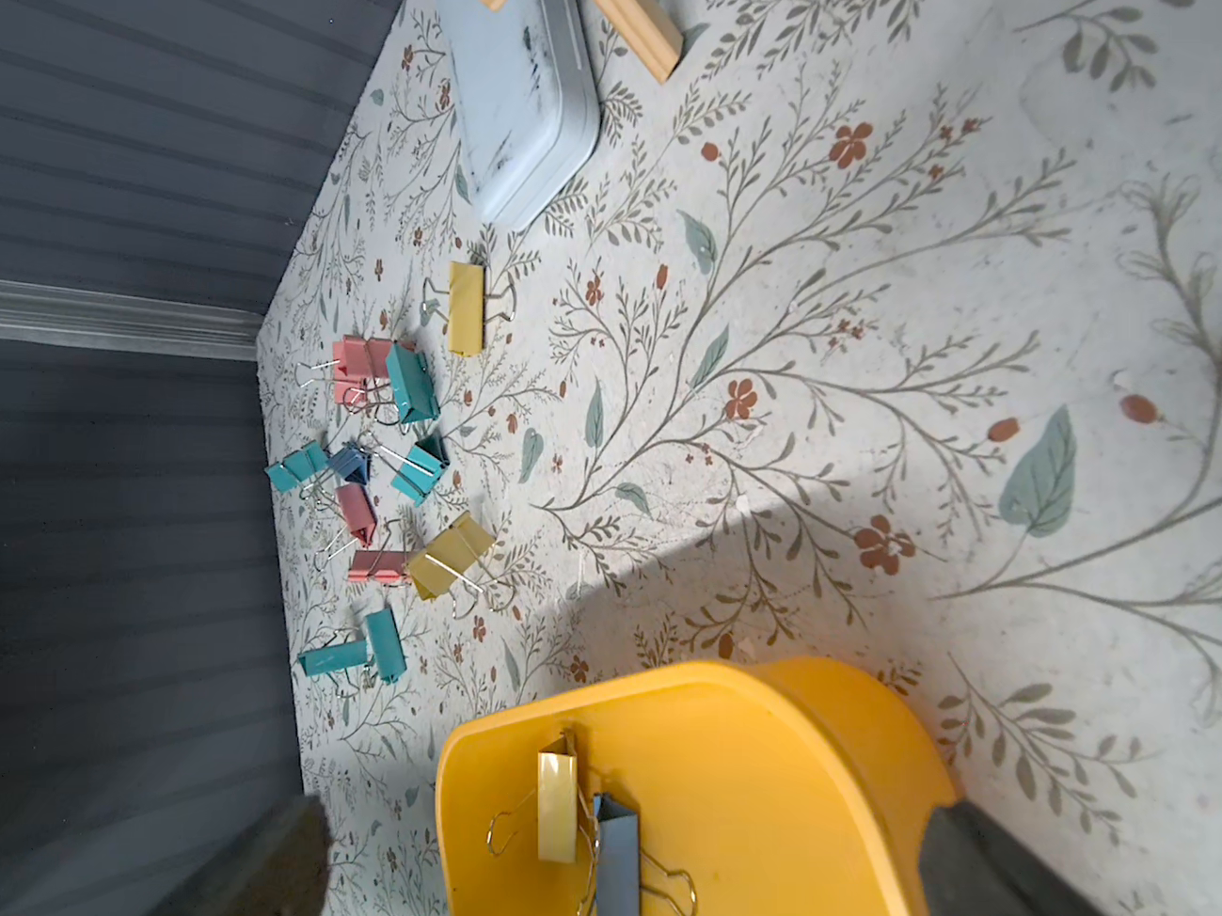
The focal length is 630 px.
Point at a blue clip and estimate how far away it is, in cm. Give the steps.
Pixel: (410, 381)
Edge pixels: (405, 349), (419, 421)
Size in pixels = √((419 - 405)² + (421 - 349)²) = 73 px
Real size ≈ 5.3 cm
Depth = focal length · real size / size in pixels = 630 · 5.3 / 73 = 45.7 cm
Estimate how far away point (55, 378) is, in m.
0.71
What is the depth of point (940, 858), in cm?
9.2
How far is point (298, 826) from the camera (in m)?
0.09
